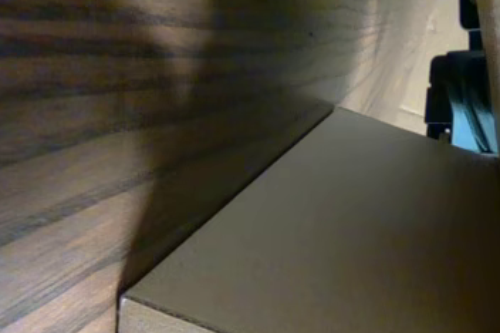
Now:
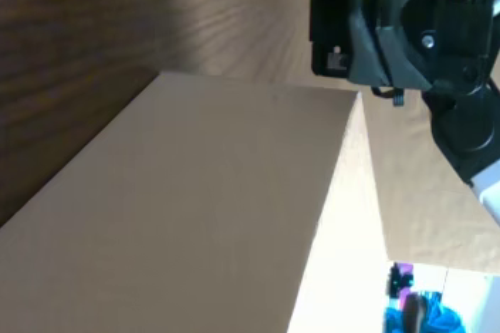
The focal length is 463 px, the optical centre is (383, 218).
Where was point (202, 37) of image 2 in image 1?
[365, 43]
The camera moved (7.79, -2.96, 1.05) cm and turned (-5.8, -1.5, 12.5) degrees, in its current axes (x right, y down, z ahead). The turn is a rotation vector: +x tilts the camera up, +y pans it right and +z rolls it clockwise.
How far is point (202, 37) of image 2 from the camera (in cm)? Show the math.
In image 1: (365, 43)
Lens distortion: small
With the camera's turn undone = (365, 43) rotated by (5.8, 1.5, -12.5) degrees = (332, -5)
Parallax in x = 332 - 202 = 130 px
Pixels from centre = 332 - 383 = -51 px
Depth = (focal length × move right - pixels from centre × move ahead) / parallax = (463 × 7.79 - (-51) × 1.05) / 130 = (3606.77 - (-53.55)) / 130 = 3660.32 / 130 = 28.2 cm
